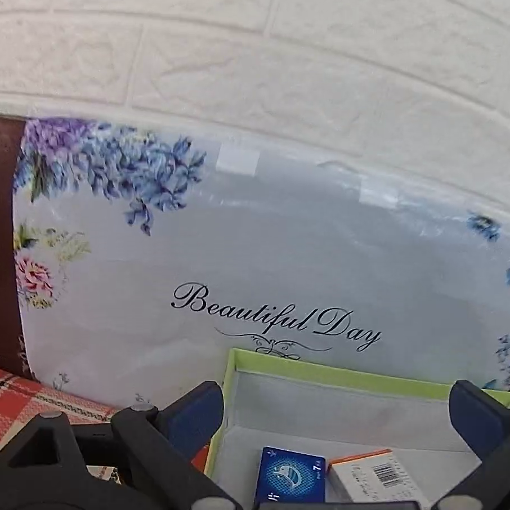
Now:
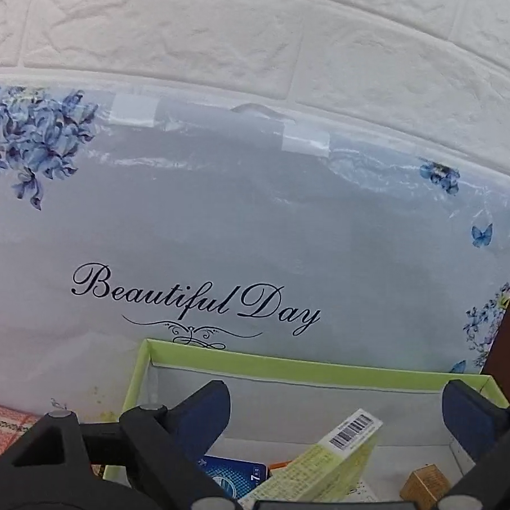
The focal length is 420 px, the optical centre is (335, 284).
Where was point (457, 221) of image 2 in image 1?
[496, 264]
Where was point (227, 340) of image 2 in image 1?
[302, 352]
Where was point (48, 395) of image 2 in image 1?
[134, 391]
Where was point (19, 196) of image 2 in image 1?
[129, 222]
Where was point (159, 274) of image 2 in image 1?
[251, 295]
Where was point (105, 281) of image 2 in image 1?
[203, 298]
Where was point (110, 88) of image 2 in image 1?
[213, 137]
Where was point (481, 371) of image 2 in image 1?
[509, 389]
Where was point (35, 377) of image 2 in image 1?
[123, 375]
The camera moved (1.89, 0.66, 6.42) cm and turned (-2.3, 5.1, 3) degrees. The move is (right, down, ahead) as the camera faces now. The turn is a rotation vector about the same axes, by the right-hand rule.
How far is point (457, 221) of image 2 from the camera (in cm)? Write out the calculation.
Same point in image 1: (496, 264)
Lens distortion: too large to triangulate
Depth by eye ≈ 28.0 cm
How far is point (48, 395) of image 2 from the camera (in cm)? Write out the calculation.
Same point in image 1: (134, 391)
Lens distortion: too large to triangulate
Depth by eye ≈ 27.5 cm
